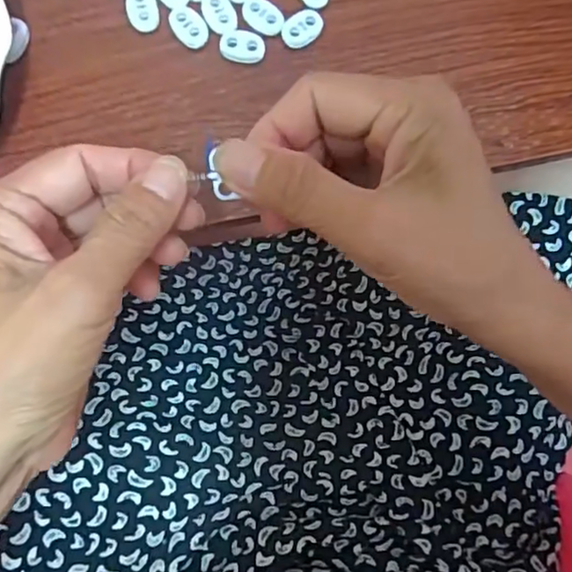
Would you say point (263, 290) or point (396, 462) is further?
point (263, 290)

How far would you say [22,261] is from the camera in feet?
0.668

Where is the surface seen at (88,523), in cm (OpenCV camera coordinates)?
(-12.0, 14.5, 37.2)

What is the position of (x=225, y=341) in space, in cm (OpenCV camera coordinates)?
(-4.4, 4.1, 44.3)

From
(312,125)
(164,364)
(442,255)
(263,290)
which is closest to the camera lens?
(442,255)

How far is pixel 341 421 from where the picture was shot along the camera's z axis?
0.404m

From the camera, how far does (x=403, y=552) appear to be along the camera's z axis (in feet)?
1.214

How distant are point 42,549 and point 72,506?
0.096 feet

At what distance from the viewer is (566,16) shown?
0.319 metres

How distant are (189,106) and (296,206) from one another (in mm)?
142

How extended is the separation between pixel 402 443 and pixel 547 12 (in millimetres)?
272

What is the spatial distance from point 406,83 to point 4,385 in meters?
0.161

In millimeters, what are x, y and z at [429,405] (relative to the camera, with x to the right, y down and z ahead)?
(97, 81, 398)

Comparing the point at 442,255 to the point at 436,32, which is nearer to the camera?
the point at 442,255

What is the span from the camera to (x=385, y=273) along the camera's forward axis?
197 mm

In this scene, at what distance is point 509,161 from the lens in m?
0.304

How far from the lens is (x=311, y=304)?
46.1cm

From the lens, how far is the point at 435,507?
0.379 metres

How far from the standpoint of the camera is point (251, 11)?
0.314 metres

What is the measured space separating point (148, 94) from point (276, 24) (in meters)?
0.076

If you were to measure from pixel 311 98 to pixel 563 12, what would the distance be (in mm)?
196

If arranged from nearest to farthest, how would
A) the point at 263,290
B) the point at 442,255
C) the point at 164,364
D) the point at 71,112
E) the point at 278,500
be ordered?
the point at 442,255 → the point at 71,112 → the point at 278,500 → the point at 164,364 → the point at 263,290

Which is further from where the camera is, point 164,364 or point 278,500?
point 164,364
